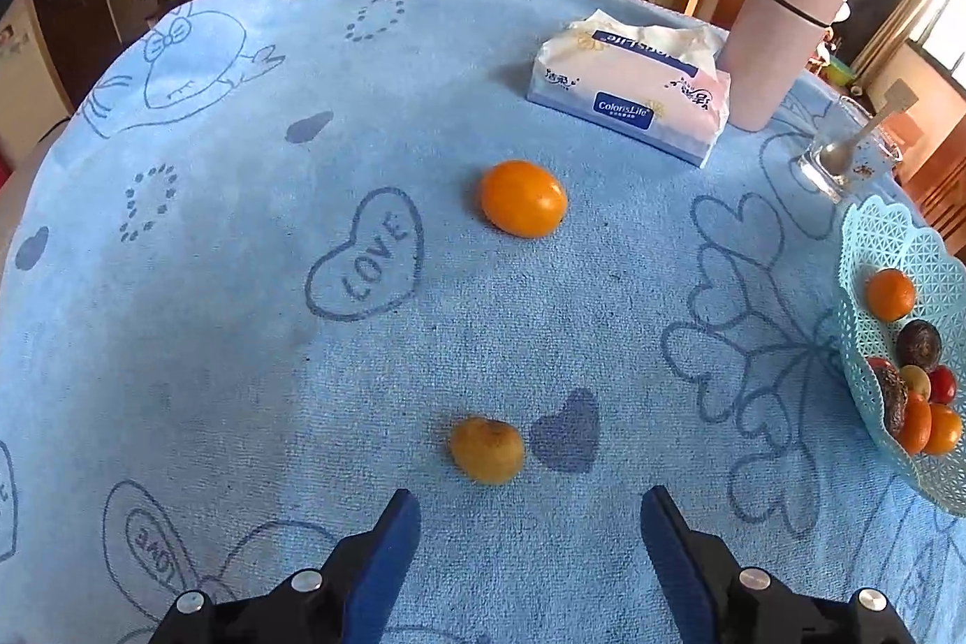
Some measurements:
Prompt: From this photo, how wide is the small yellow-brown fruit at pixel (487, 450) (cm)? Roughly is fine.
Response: 3 cm

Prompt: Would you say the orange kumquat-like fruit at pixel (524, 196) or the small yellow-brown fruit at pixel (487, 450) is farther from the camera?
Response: the orange kumquat-like fruit

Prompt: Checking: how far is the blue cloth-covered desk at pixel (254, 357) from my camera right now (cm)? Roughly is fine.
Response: 17 cm

